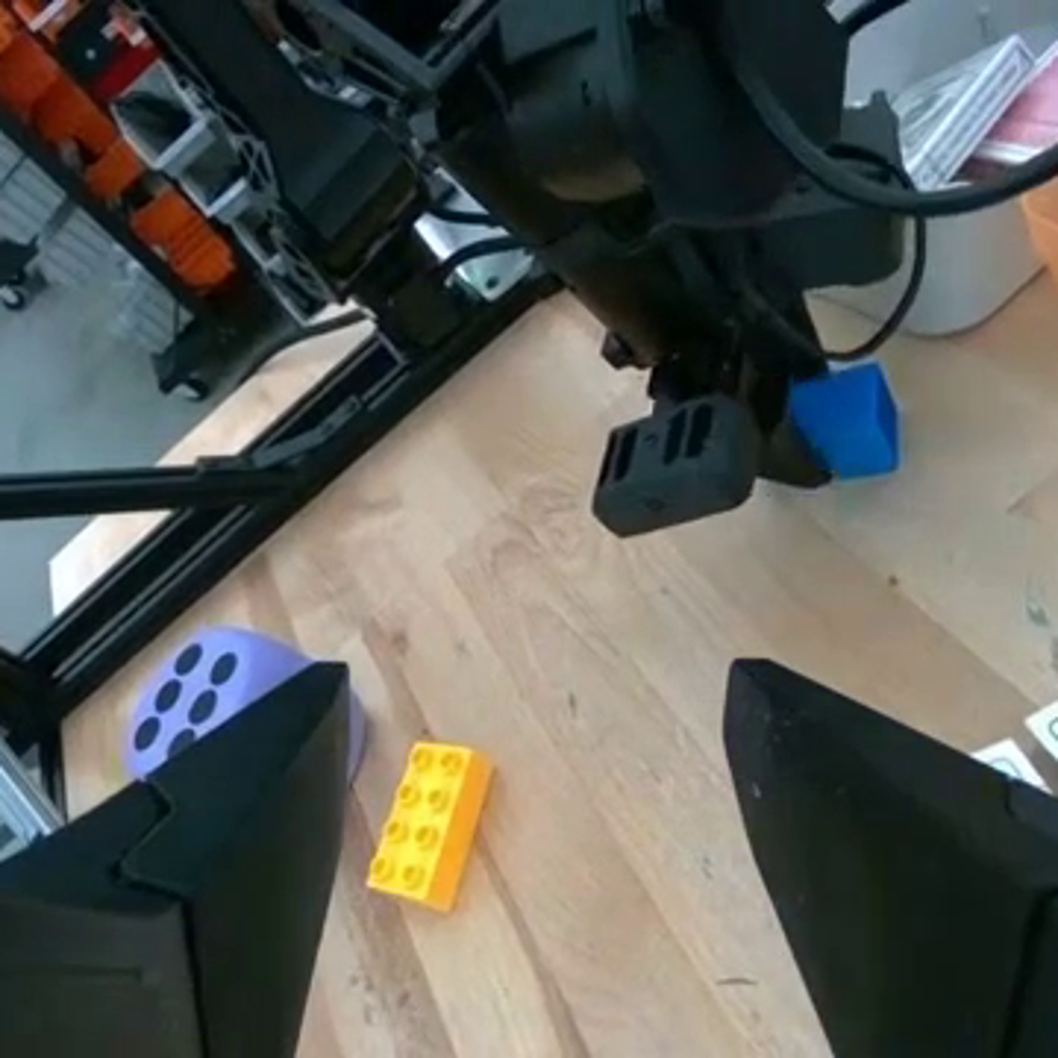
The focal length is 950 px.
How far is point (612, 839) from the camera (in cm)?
36.1
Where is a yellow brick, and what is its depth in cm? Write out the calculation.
Position in the image: (418, 865)
Edges: (407, 897), (454, 748)
Size in pixels = sqrt((454 - 407)^2 + (897 - 748)^2) = 156 px
Physical size: about 6.1 cm
Distance from the camera = focal length * physical size / size in pixels = 950 * 6.1 / 156 = 37.1 cm
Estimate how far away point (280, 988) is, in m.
0.079
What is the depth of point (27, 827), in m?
0.549
